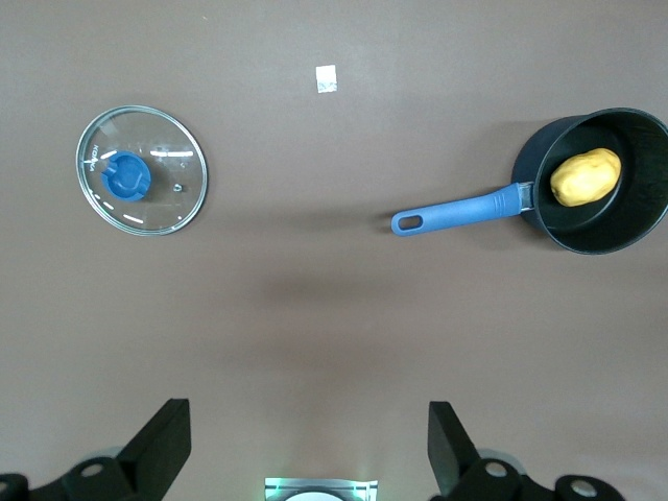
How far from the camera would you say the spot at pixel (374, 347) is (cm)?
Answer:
61.7 cm.
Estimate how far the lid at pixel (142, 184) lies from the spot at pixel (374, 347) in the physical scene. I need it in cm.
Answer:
39.4 cm.
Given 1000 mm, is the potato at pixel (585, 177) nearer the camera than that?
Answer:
Yes.
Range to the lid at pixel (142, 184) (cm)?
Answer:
50.0 cm.
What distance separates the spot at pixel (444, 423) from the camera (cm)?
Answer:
13.0 cm.
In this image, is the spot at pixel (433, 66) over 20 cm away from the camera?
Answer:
Yes.
